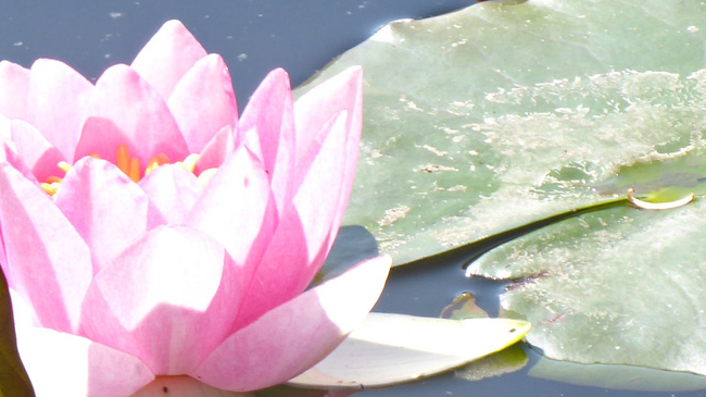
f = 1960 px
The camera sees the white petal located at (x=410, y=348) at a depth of 52 centimeters.
